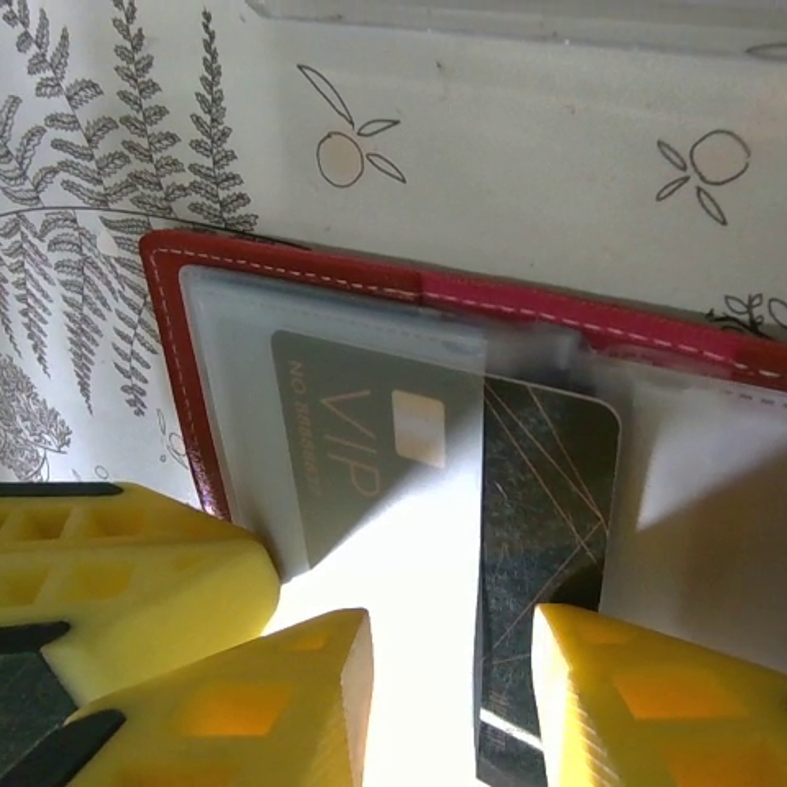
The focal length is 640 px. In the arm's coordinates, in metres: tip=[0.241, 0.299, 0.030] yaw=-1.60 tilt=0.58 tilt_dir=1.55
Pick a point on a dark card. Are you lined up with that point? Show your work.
Dark card: at (548, 492)
Where the gripper would land: (480, 604)
Offset right in the picture ~ 0.010 m
Offset up in the picture ~ 0.024 m
Picture right, in the arm's axes = (cos(yaw), sin(yaw)) = (cos(-1.60), sin(-1.60)) = (-0.029, -1.000)
Picture up, in the arm's axes = (-sin(yaw), cos(yaw)) = (1.000, -0.029)
Move = offset right * picture right + offset up * picture up = 0.010 * (-0.029, -1.000) + 0.024 * (1.000, -0.029) = (0.024, -0.011) m
Target = tip + move = (0.241, 0.299) + (0.024, -0.011) = (0.265, 0.288) m
Length of the move = sqrt(0.024**2 + (-0.011)**2) = 0.026 m
Lined up (within 0.02 m)? 0.026 >= 0.02, so no
